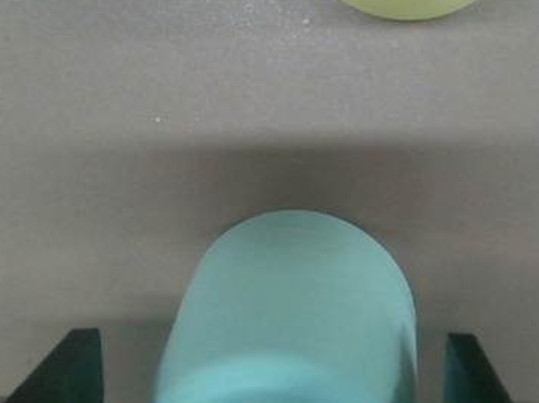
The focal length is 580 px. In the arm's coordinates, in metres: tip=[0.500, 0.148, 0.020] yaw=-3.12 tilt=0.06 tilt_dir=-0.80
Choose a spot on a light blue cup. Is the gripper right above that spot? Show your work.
Light blue cup: at (286, 385)
Spot straight below the gripper: (280, 347)
Gap right in the picture ≈ 0.007 m
Gap up in the picture ≈ 0.016 m, ignoring height (the point only appears below the landing spot because of the viewpoint)
Picture right, in the arm's axes = (cos(yaw), sin(yaw)) = (cos(-3.12), sin(-3.12)) = (-1.000, -0.022)
Picture up, in the arm's axes = (-sin(yaw), cos(yaw)) = (0.022, -1.000)
Move = gap right * picture right + gap up * picture up = 0.007 * (-1.000, -0.022) + 0.016 * (0.022, -1.000) = (-0.007, -0.016) m
Target = tip + move = (0.500, 0.148) + (-0.007, -0.016) = (0.493, 0.132) m
Distance to move = sqrt((-0.007)^2 + (-0.016)^2) = 0.017 m
Lined up (within 0.02 m)? 0.017 < 0.02, so yes
